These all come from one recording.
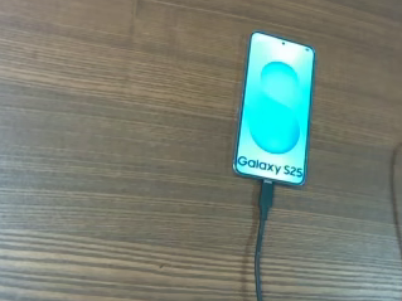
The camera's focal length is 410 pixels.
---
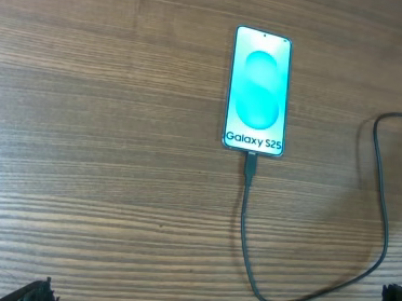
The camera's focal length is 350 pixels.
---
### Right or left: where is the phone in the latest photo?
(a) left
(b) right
(b) right

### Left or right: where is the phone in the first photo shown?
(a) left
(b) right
(b) right

